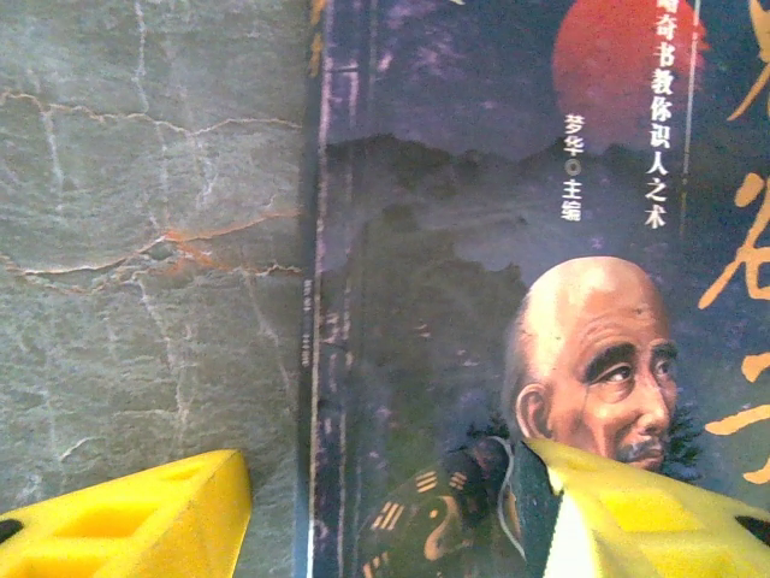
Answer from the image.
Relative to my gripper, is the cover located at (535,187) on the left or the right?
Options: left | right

right

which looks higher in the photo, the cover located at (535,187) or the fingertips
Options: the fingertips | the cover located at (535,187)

the cover located at (535,187)

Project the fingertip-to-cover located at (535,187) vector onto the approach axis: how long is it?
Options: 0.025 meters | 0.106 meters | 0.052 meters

0.025 meters

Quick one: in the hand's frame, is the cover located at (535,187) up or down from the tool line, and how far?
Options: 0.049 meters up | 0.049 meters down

0.049 meters up

